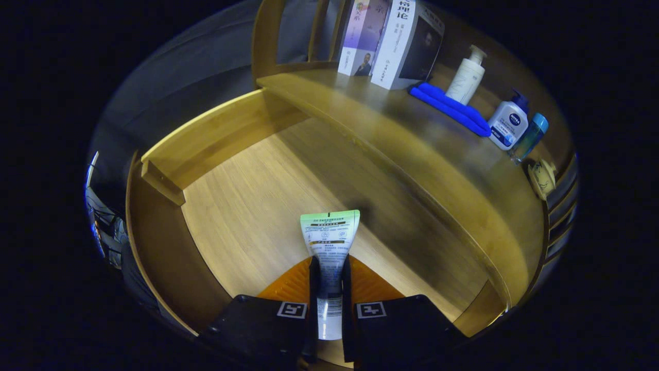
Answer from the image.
What's the camera depth reading for the counter located at (411,149)? [cm] Reply in plain English.
=> From the lens, the counter located at (411,149) is about 11 centimetres away.
quick check: the cosmetic tube located at (329,242) or the surface at (201,139) closer to cam? Reply in plain English.
=> Of the cosmetic tube located at (329,242) and the surface at (201,139), the camera is closer to the cosmetic tube located at (329,242).
How long would a straight line from the counter located at (411,149) to the surface at (475,224) be? [cm] Reply in plain English.
=> As the crow flies, the counter located at (411,149) to the surface at (475,224) is 8 centimetres.
Camera-to-surface at (238,282) range? [cm] Reply in plain English.
=> The camera is separated from the surface at (238,282) by 13 centimetres.
Using depth, how far is the surface at (421,273) from the open drawer located at (242,206)? [cm] Reply in plain English.
=> Measured point to point, the surface at (421,273) and the open drawer located at (242,206) are 23 centimetres apart.
The surface at (387,156) vs the open drawer located at (242,206): is the first one nearer the camera? (yes/no)
=> Yes
camera to the surface at (421,273) distance pls
[cm] Reply in plain English.
=> The estimated depth of the surface at (421,273) from the camera is 16 centimetres.
What's the camera depth reading for the surface at (387,150)? [cm] Reply in plain English.
=> The z-distance from the camera to the surface at (387,150) is 11 centimetres.
